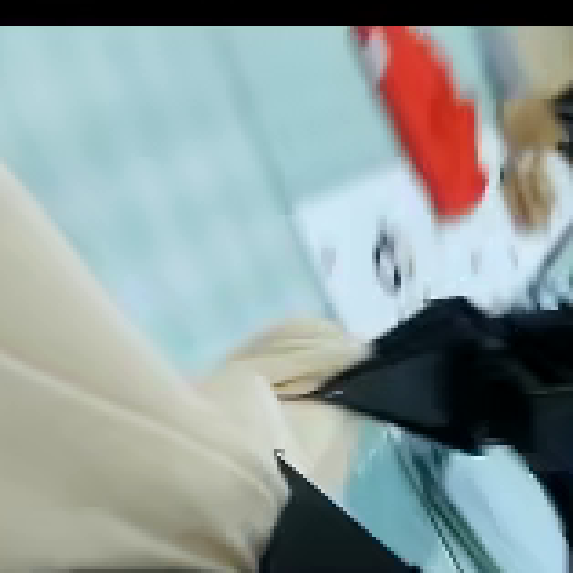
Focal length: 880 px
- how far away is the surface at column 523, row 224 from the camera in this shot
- 5.1 feet
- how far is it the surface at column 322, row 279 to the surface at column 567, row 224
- 3.1 feet
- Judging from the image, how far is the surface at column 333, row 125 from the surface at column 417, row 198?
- 0.7 feet
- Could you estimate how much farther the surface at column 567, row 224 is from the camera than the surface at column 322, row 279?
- 2.6 feet
